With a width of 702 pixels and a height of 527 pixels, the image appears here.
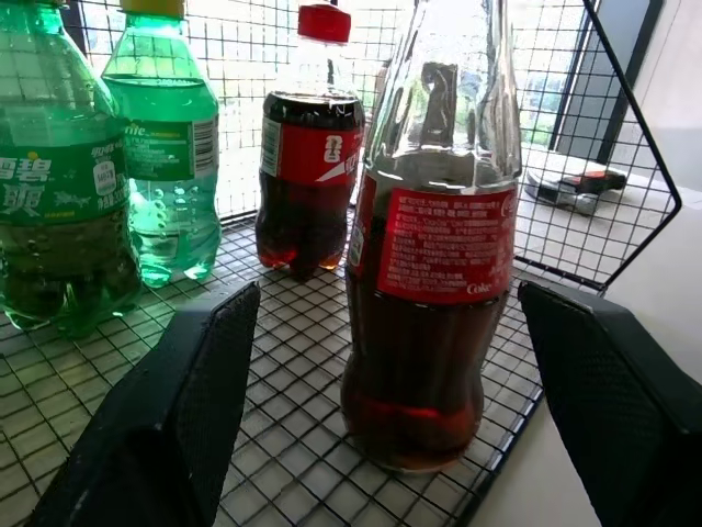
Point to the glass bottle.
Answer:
(433,253)

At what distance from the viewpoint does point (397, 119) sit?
124 millimetres

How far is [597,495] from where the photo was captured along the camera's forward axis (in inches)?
2.70

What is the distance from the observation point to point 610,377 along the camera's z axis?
0.068 m

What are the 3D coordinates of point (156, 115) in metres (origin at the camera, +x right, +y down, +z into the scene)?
(-0.095, -0.073, 0.210)

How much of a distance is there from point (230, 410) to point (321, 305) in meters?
0.183

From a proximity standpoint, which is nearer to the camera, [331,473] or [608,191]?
[331,473]

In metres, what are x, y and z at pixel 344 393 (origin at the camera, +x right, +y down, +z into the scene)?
(-0.003, 0.050, 0.169)

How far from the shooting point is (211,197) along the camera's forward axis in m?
0.252

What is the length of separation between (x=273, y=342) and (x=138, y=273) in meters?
0.081

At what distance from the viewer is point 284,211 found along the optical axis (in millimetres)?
262

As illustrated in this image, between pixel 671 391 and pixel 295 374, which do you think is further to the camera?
pixel 295 374

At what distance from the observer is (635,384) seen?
0.206 feet

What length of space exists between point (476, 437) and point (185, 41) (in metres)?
0.240

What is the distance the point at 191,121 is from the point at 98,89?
4.6cm

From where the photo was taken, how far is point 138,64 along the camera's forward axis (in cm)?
20.7

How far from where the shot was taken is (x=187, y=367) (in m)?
0.063

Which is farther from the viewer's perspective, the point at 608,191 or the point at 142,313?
the point at 608,191
